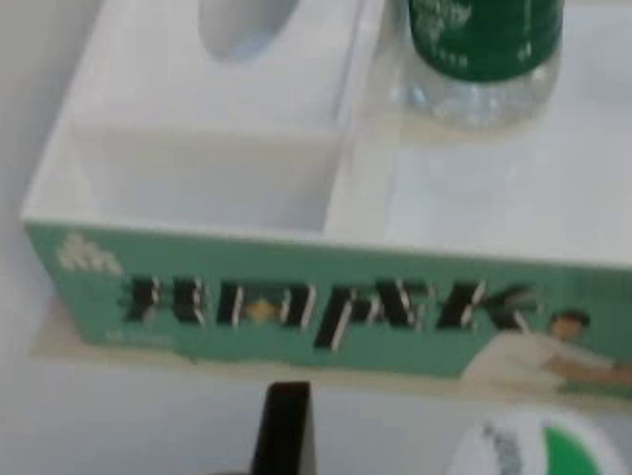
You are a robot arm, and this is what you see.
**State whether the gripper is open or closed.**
It's not clear from this photo whether the gripper is open or closed, as only a dark piece that may be part of it shows at the bottom edge.

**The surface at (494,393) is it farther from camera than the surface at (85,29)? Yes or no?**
no

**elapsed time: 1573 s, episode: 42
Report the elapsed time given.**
The elapsed time is 1573 s.

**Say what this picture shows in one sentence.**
A white tray-like box with compartments and a green printed front sits on a pale surface, with the lower part of a clear bottle with a green label standing at the top.

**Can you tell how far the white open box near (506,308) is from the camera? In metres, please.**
0.377 m

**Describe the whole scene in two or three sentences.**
A white box divided into compartments rests on a pale surface, and its green front has large dark lettering and a picture of a person in white. A clear bottle with a green label stands at the top, partly out of view. At the bottom edge are a dark upright piece and part of a round white and green object.

